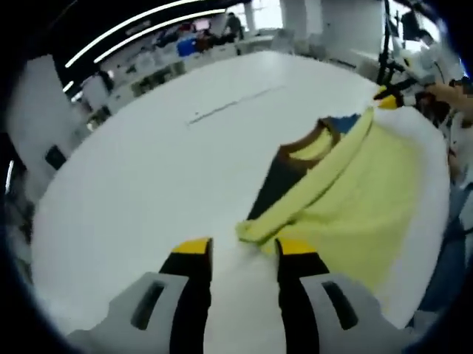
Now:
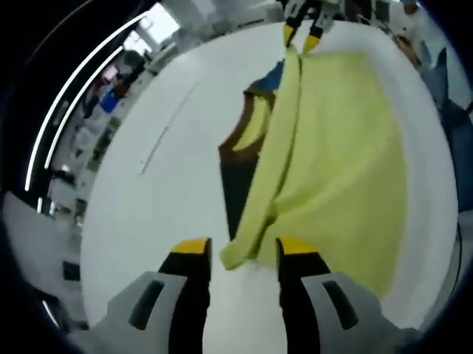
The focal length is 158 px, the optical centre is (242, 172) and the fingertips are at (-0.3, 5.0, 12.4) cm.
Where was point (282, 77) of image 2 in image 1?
[352, 128]
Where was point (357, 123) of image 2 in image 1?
[387, 195]
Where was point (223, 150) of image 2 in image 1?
[282, 150]
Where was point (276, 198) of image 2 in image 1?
[306, 208]
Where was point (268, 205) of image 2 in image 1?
[296, 210]
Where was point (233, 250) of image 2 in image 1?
[248, 228]
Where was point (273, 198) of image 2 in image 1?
[303, 208]
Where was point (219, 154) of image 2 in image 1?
[277, 150]
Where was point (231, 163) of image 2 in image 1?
[283, 164]
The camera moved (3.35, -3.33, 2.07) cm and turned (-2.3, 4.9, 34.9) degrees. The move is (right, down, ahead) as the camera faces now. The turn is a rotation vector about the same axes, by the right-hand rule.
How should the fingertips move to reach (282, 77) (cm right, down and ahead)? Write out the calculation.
Same point in image 1: (352, 128)
Lens distortion: too large to triangulate
Depth ≈ 22.5 cm
Right of the camera ≈ 6.8 cm
Down from the camera ≈ -16.1 cm
From the fingertips = (right, down, depth) − fingertips = (6.8, -16.1, 22.5) − (-0.3, 5.0, 12.4) = (7.1, -21.1, 10.1) cm
Would closing now pinch that exact spot? no
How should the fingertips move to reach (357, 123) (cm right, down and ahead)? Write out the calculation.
Same point in image 1: (387, 195)
Lens distortion: too large to triangulate
Depth ≈ 15.1 cm
Right of the camera ≈ 14.4 cm
Down from the camera ≈ -6.2 cm
From the fingertips = (right, down, depth) − fingertips = (14.4, -6.2, 15.1) − (-0.3, 5.0, 12.4) = (14.7, -11.2, 2.7) cm
Would closing now pinch that exact spot? no
